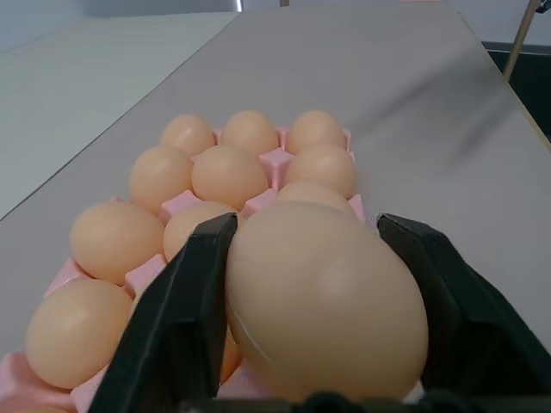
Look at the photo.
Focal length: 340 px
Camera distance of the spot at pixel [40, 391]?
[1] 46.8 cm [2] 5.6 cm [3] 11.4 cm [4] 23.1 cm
3
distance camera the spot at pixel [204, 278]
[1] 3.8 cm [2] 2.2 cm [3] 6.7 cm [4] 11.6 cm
3
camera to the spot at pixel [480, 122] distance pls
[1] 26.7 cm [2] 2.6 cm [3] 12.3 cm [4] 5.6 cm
1
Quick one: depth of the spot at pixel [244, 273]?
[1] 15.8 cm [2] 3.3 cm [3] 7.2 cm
3
